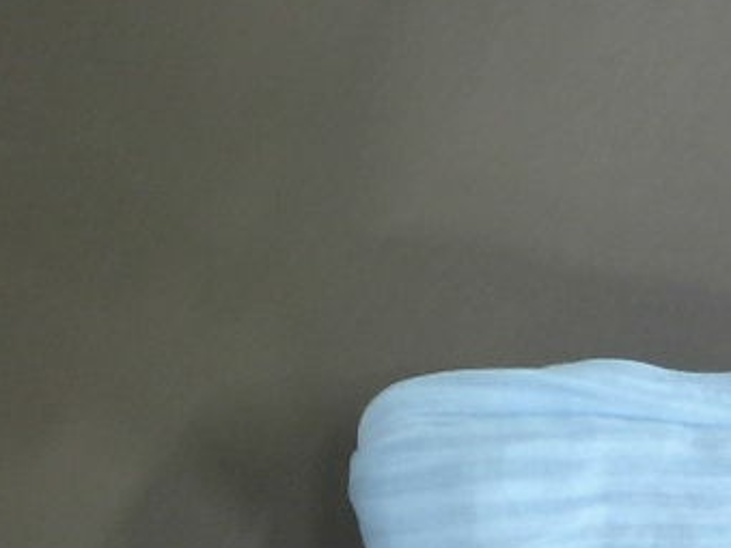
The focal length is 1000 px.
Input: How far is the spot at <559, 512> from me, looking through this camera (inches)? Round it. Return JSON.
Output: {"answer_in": 8}
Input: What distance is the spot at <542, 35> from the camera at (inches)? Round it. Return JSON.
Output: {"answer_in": 8}
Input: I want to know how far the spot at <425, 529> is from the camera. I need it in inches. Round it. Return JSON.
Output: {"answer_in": 7}
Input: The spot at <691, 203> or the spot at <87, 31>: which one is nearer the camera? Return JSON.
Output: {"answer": "spot at <87, 31>"}
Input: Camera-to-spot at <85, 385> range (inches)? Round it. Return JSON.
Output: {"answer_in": 7}
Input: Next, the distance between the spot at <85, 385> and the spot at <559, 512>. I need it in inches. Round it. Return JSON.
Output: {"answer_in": 4}
